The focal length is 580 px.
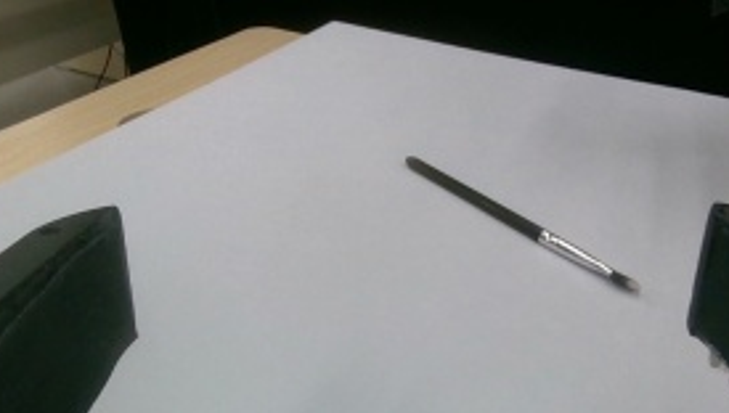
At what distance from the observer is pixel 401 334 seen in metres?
0.251

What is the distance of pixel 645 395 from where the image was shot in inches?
9.09

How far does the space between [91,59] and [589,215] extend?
1943mm

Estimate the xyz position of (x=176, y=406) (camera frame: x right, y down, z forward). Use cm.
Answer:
(-7.0, 7.5, 21.5)

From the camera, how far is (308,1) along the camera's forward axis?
4.428ft

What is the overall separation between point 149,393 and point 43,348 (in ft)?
0.559

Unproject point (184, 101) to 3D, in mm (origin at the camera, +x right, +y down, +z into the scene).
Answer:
(-138, -80, 434)

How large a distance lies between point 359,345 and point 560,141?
23.7 cm

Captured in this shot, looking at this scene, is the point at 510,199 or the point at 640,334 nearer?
the point at 640,334

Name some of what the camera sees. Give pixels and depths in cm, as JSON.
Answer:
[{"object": "black brush", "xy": [512, 221], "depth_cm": 31.9}]

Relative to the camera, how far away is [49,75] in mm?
1796

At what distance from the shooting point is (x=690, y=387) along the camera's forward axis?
235mm

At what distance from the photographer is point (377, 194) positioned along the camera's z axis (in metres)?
0.341

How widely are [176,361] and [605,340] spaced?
183 mm

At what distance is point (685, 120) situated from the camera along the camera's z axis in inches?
17.38

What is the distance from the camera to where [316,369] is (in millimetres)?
233

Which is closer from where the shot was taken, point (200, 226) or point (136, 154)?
point (200, 226)

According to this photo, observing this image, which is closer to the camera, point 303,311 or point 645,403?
point 645,403
